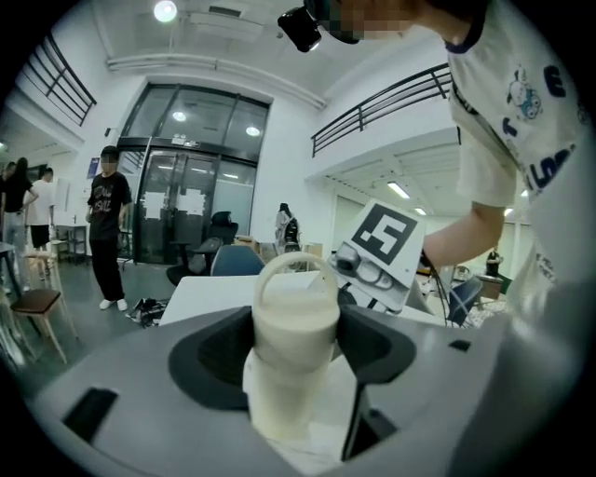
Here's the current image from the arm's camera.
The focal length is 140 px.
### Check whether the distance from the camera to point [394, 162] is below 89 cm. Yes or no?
No

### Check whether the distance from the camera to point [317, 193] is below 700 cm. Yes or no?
Yes

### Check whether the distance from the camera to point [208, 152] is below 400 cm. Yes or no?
Yes

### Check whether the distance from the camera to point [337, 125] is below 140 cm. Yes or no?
No

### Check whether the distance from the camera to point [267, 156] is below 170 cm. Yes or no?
No

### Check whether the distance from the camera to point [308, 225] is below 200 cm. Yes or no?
No

